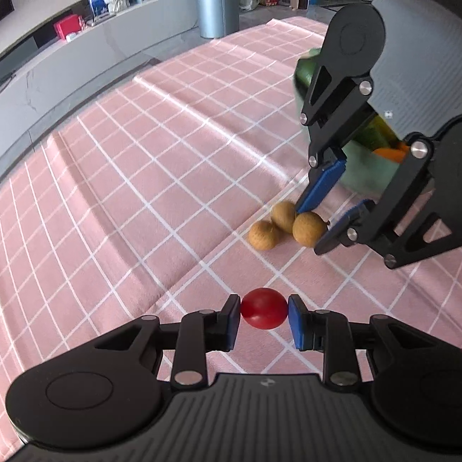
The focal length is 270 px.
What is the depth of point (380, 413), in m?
0.042
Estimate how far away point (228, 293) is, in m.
0.212
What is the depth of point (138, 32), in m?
1.024
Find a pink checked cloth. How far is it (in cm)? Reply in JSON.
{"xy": [127, 217], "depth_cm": 23.7}
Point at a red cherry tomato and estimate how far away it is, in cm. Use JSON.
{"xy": [263, 307], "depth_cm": 15.9}
